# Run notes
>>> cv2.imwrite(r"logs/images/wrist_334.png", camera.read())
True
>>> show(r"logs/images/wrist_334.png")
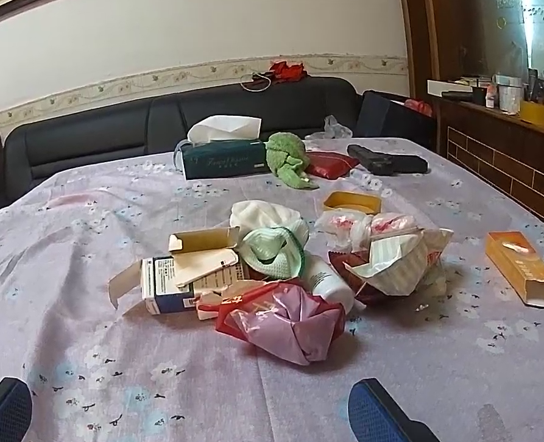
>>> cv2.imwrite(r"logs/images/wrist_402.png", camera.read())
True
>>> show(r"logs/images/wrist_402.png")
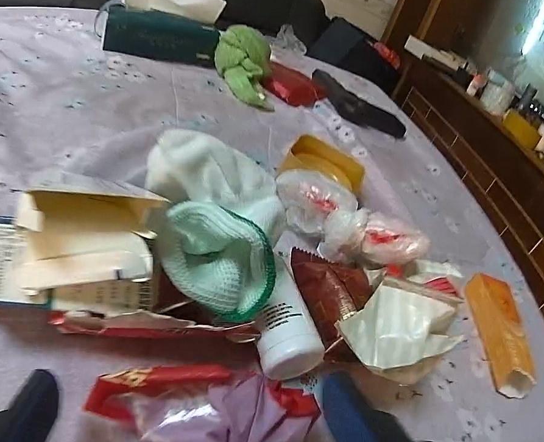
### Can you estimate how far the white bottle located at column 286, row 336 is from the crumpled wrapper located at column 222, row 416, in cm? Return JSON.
{"answer_cm": 5.8}

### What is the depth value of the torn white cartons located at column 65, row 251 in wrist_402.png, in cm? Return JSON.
{"answer_cm": 11.3}

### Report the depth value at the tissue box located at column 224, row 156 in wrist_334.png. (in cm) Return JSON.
{"answer_cm": 61.1}

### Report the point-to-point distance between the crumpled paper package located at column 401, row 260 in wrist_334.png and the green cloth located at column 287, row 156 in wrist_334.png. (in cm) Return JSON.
{"answer_cm": 38.3}

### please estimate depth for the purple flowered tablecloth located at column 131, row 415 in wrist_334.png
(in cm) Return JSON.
{"answer_cm": 18.7}

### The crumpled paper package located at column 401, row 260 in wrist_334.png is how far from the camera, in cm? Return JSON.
{"answer_cm": 24.1}

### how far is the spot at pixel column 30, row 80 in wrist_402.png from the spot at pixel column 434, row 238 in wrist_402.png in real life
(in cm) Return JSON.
{"answer_cm": 41.8}

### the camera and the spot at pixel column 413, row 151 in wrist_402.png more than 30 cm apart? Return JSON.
{"answer": true}

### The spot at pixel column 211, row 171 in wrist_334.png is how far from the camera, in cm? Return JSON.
{"answer_cm": 61.1}

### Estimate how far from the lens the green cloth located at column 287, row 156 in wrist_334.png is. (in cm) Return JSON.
{"answer_cm": 59.6}

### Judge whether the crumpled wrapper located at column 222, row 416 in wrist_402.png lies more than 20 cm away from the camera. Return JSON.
{"answer": false}

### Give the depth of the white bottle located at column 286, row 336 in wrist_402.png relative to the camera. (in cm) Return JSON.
{"answer_cm": 15.4}

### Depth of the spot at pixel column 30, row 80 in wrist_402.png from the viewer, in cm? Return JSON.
{"answer_cm": 29.2}

